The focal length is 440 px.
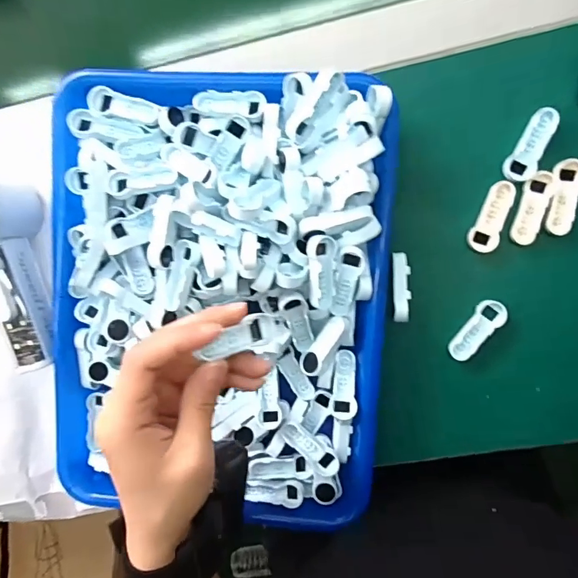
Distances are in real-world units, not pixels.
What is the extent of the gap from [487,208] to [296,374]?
0.187m

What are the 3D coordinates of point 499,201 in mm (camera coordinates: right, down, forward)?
(150, -62, 319)

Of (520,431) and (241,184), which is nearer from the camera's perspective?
(241,184)

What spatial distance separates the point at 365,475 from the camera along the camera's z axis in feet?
1.072

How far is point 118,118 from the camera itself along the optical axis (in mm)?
324

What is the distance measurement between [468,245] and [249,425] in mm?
213

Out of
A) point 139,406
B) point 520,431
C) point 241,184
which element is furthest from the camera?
point 520,431

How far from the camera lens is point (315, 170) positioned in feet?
0.993

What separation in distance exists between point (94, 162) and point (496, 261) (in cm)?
30.2

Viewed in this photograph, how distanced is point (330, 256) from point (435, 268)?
89 mm

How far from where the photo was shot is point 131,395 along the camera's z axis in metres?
0.209

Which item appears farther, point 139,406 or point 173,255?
point 173,255

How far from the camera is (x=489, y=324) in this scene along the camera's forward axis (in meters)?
0.327

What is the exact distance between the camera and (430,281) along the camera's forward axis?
1.100ft

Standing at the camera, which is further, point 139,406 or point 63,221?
point 63,221

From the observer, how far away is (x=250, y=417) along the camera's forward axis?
335 mm

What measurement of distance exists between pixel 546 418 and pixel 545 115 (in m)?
0.220

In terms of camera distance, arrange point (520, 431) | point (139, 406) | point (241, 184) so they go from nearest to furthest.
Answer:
point (139, 406), point (241, 184), point (520, 431)

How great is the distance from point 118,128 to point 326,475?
0.299 meters

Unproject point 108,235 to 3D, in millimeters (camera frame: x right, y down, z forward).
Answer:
(-122, -36, 298)

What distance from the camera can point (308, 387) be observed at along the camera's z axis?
34.4cm

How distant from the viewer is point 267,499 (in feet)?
1.116

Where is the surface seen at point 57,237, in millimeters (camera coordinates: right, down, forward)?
(-174, -38, 332)
